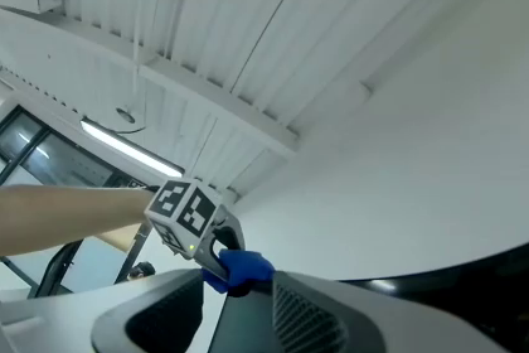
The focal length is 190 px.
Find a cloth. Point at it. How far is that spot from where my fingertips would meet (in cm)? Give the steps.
Where the fingertips would meet: pixel (228, 270), depth ≈ 10.7 cm
Cloth: pixel (246, 267), depth ≈ 30.7 cm
Ahead = object depth − fingertip depth = 30.7 − 10.7 = 20.0 cm
Right of the fingertips ≈ 1.8 cm
Down from the fingertips ≈ 9.5 cm
Total distance = √(ahead² + right² + down²) = √(20.0² + 1.8² + 9.5²) = 22.2 cm
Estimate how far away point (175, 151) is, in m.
2.246
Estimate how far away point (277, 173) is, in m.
1.667
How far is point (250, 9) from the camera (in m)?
0.858
